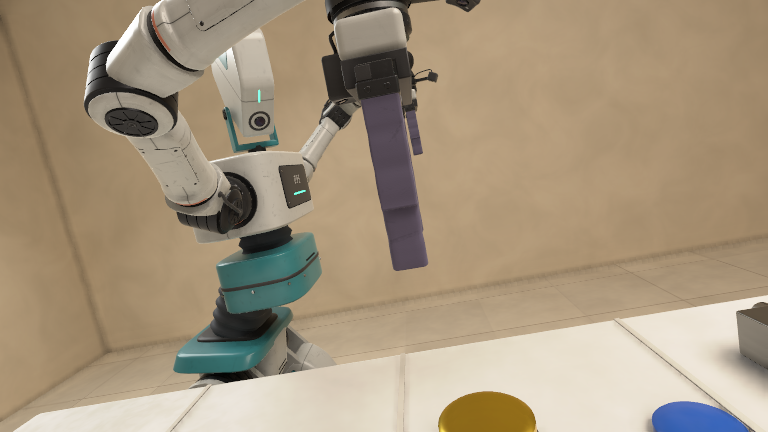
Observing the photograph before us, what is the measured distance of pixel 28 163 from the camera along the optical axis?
293.3 centimetres

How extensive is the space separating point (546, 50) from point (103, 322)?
399.7 cm

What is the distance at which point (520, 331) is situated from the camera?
2207 mm

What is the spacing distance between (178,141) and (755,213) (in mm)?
3674

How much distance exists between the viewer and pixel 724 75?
105.40 inches

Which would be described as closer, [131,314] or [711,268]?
[711,268]

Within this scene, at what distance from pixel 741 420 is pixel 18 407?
3.603 meters

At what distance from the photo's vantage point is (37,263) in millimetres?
2854

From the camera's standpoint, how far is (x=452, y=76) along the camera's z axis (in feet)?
9.167

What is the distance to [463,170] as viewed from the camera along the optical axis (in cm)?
288.3

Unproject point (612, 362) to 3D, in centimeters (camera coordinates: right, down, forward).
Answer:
(30.6, 19.6, 53.2)

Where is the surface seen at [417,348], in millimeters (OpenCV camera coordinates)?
(191, 754, 2260)

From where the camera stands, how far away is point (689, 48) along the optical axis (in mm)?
2667

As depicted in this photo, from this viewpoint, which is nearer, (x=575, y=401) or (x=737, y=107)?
(x=575, y=401)

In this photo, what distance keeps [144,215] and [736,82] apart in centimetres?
435.9

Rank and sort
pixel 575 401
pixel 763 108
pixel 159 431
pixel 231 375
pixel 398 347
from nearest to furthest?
pixel 575 401 → pixel 159 431 → pixel 231 375 → pixel 398 347 → pixel 763 108

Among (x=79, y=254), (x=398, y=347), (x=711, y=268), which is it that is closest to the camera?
(x=398, y=347)

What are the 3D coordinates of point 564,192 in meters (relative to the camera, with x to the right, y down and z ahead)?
(1.299, -0.169, 2.858)

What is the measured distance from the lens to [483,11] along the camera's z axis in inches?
107.06

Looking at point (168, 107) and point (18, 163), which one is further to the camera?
point (18, 163)

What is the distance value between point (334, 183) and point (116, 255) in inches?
73.10

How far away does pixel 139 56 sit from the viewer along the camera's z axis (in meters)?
0.374

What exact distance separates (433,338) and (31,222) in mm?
2965
